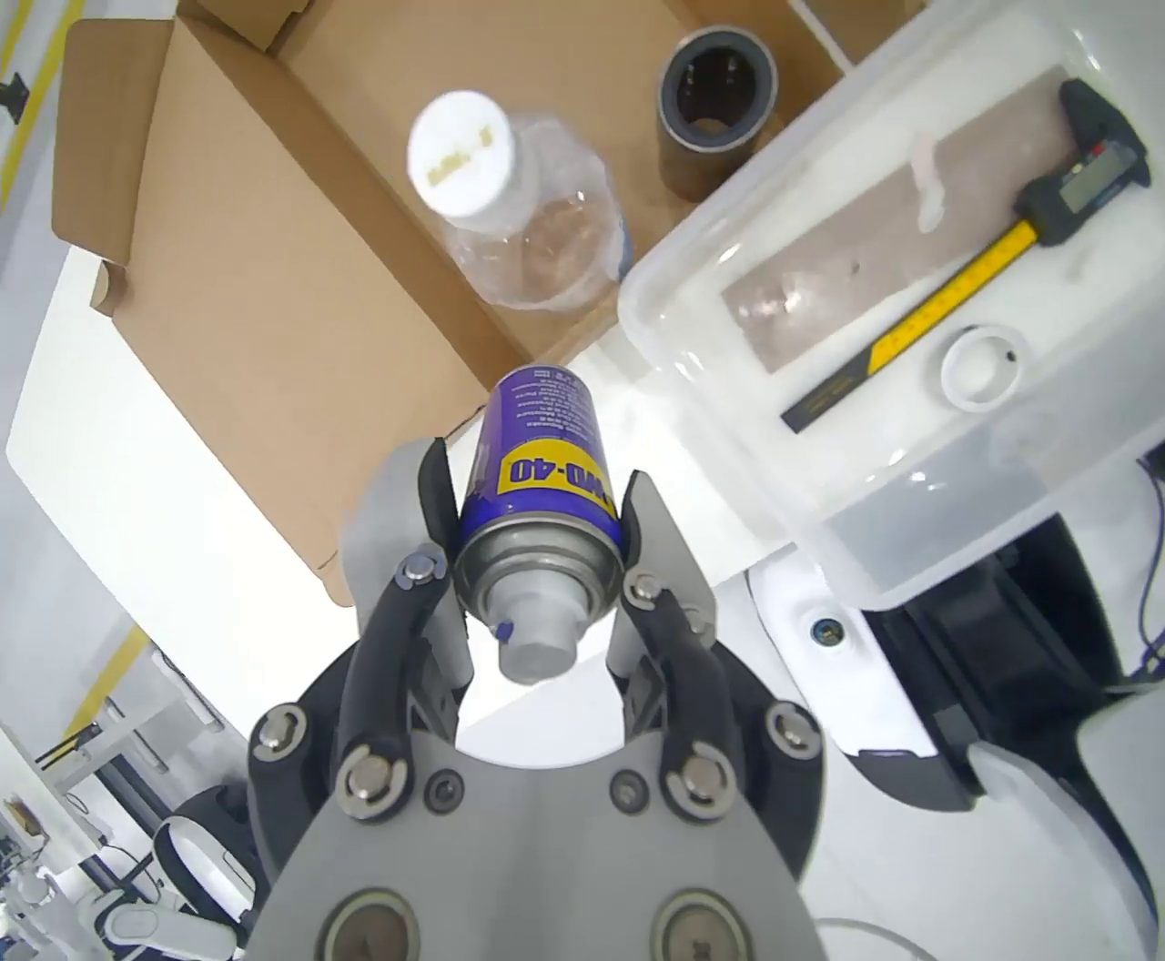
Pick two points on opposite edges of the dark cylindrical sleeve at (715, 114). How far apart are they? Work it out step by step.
Actual size ≈ 4.8 cm
Endpoints: (657, 102), (766, 126)
Size in pixels = √((766 − 657)² + (126 − 102)²) = 112 px
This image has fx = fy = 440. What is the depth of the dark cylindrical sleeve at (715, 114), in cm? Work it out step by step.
Depth = focal length × actual size ÷ size in pixels = 440 × 4.8 ÷ 112 = 18.9 cm
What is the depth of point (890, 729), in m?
0.700
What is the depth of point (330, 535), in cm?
36.9
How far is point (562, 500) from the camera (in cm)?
10.8
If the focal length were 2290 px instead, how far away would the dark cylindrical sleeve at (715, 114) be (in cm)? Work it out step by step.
Depth = focal length × actual size ÷ size in pixels = 2290 × 4.8 ÷ 112 = 98.1 cm
